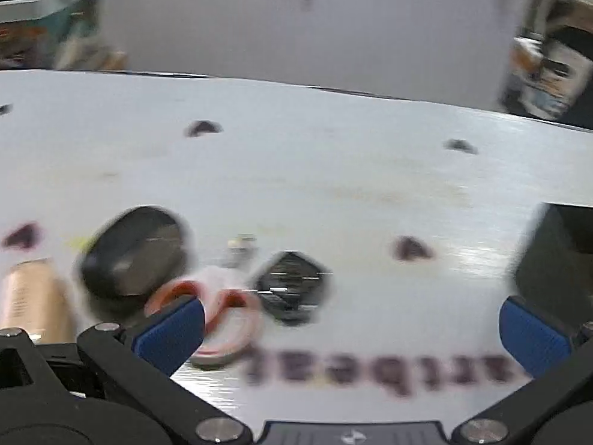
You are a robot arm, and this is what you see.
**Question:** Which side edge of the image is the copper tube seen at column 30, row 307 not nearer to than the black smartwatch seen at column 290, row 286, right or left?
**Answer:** right

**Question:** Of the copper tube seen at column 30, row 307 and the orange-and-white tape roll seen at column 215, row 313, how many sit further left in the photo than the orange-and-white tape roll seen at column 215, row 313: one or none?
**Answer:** one

